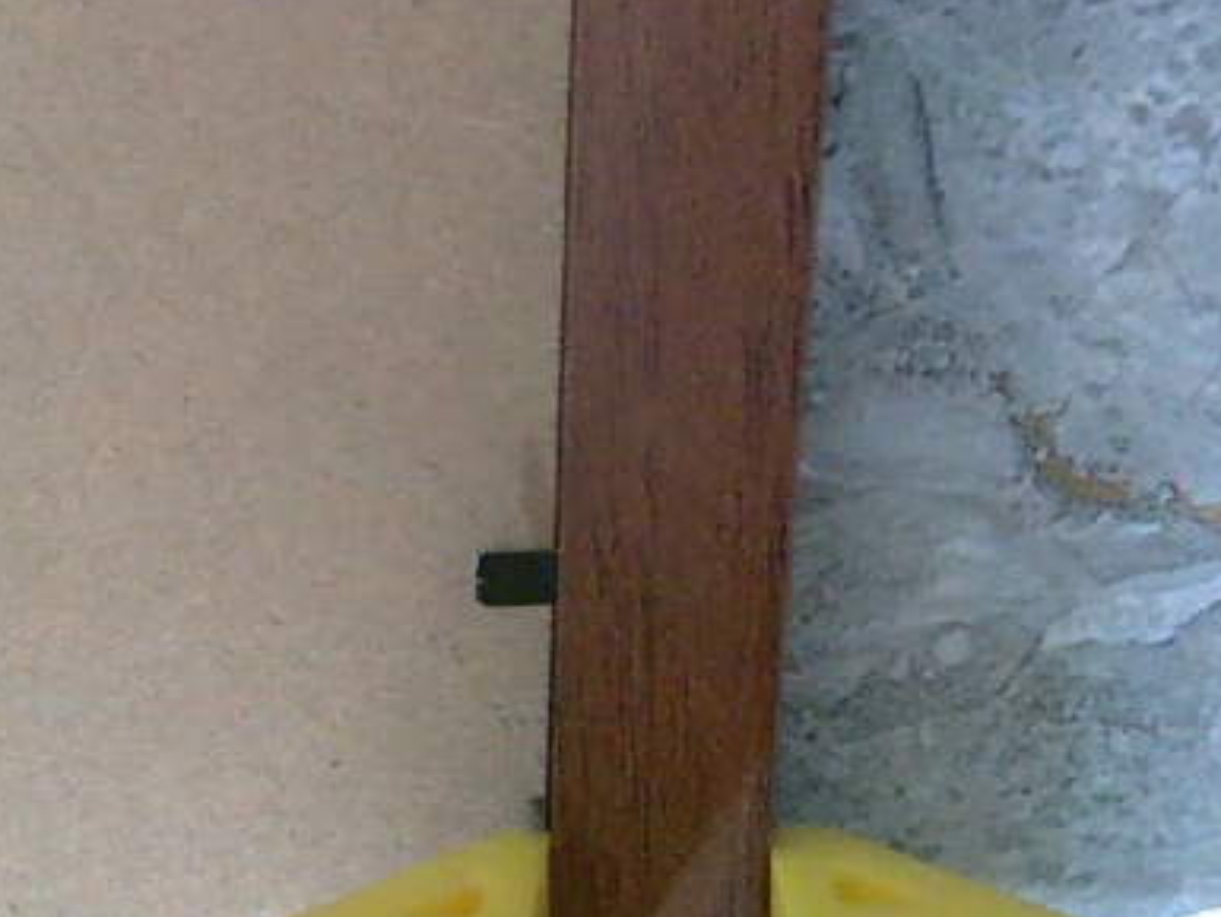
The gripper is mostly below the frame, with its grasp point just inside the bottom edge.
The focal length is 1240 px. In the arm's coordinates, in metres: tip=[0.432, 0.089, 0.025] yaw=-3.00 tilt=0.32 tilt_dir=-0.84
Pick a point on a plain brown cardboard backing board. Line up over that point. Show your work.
Plain brown cardboard backing board: pixel (93, 42)
Spot straight below the gripper: (658, 892)
Error right in the image ~ -0.043 m
Error up in the image ~ 0.065 m
Image right, in the arm's axes = (cos(yaw), sin(yaw)) = (cos(-3.00), sin(-3.00)) = (-0.990, -0.141)
Image up, in the arm's axes = (-sin(yaw), cos(yaw)) = (0.141, -0.990)
Move = error right * image right + error up * image up = -0.043 * (-0.990, -0.141) + 0.065 * (0.141, -0.990) = (0.052, -0.058) m
Target = tip + move = (0.432, 0.089) + (0.052, -0.058) = (0.484, 0.031) m
Distance to move = sqrt(0.052**2 + (-0.058)**2) = 0.078 m
Lined up to begin with (within 0.02 m)? 0.078 >= 0.02, so no
